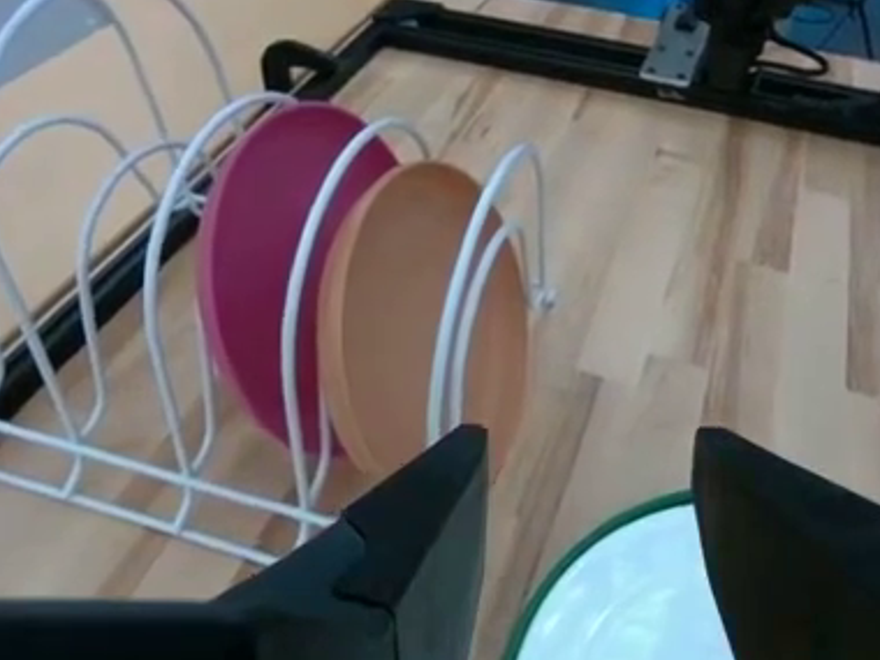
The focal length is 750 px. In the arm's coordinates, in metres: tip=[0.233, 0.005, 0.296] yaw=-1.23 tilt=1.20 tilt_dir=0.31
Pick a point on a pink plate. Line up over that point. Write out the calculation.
Pink plate: pixel (286, 154)
Going straight down, the gripper lands: below the picture
Error right in the picture ≈ -0.122 m
Error up in the picture ≈ 0.276 m
Picture right, in the arm's axes = (cos(yaw), sin(yaw)) = (cos(-1.23), sin(-1.23)) = (0.334, -0.942)
Picture up, in the arm's axes = (-sin(yaw), cos(yaw)) = (0.942, 0.334)
Move = error right × picture right + error up × picture up = -0.122 × (0.334, -0.942) + 0.276 × (0.942, 0.334) = (0.219, 0.207) m
New position = tip + move = (0.233, 0.005) + (0.219, 0.207) = (0.452, 0.212) m
Distance to move = √(0.219² + 0.207²) = 0.301 m
Already lined up (within 0.02 m)? 0.301 ≥ 0.02, so no
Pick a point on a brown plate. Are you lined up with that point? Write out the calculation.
Brown plate: pixel (392, 253)
Going straight down, the gripper lands: below the picture
Error right in the picture ≈ -0.064 m
Error up in the picture ≈ 0.234 m
Picture right, in the arm's axes = (cos(yaw), sin(yaw)) = (cos(-1.23), sin(-1.23)) = (0.334, -0.942)
Picture up, in the arm's axes = (-sin(yaw), cos(yaw)) = (0.942, 0.334)
Move = error right × picture right + error up × picture up = -0.064 × (0.334, -0.942) + 0.234 × (0.942, 0.334) = (0.199, 0.138) m
New position = tip + move = (0.233, 0.005) + (0.199, 0.138) = (0.432, 0.143) m
Distance to move = √(0.199² + 0.138²) = 0.242 m
Lined up (within 0.02 m)? 0.242 ≥ 0.02, so no
